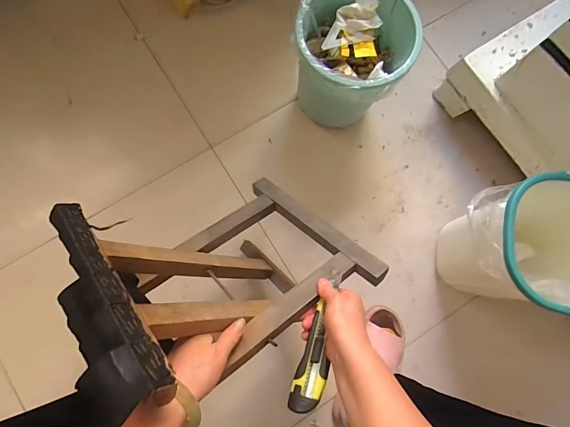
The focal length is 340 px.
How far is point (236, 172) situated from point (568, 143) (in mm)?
659

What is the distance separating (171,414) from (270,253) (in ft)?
1.503

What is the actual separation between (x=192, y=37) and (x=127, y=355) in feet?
2.620

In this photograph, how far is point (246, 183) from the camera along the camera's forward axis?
0.766m

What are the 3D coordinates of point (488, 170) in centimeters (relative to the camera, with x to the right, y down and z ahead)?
(46.8, -9.8, 81.3)

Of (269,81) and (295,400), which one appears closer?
(295,400)

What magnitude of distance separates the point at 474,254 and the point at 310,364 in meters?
0.331

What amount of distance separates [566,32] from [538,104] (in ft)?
0.449

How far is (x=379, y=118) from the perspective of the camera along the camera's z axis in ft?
2.745

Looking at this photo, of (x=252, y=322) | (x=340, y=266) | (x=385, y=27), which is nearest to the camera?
(x=252, y=322)

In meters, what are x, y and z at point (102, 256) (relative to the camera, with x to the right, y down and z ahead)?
(-0.211, 0.050, 0.381)

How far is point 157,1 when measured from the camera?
0.845 metres

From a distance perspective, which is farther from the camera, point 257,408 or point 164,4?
point 164,4

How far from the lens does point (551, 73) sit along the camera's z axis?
2.071ft

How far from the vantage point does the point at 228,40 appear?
0.846 metres

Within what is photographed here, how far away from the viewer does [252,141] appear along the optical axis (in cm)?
79.7

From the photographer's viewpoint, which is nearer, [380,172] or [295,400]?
[295,400]

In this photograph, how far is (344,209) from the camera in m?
0.784

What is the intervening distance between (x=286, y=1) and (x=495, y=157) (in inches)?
24.58

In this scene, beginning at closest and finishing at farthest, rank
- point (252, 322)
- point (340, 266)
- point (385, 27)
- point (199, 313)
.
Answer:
point (199, 313)
point (252, 322)
point (340, 266)
point (385, 27)

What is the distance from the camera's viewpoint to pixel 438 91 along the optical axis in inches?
33.38

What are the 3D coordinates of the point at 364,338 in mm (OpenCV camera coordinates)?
(90, 144, 390)

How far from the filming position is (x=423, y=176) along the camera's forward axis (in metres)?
0.814
